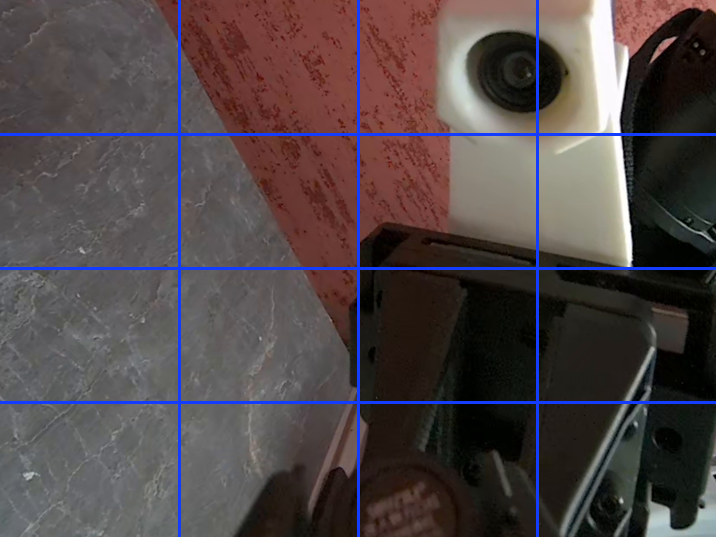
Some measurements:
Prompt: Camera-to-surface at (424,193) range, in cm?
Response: About 71.2 centimetres

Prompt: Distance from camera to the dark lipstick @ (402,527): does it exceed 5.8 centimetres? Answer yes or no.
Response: Yes

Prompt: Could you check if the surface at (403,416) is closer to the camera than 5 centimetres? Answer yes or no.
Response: No

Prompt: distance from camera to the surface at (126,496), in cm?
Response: About 39.4 centimetres

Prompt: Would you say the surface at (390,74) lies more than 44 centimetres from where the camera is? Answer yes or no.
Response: Yes

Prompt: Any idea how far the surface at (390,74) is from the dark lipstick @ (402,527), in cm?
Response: About 63.4 centimetres

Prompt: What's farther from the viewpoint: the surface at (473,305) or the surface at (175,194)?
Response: The surface at (175,194)

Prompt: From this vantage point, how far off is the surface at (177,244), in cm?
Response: About 51.7 centimetres

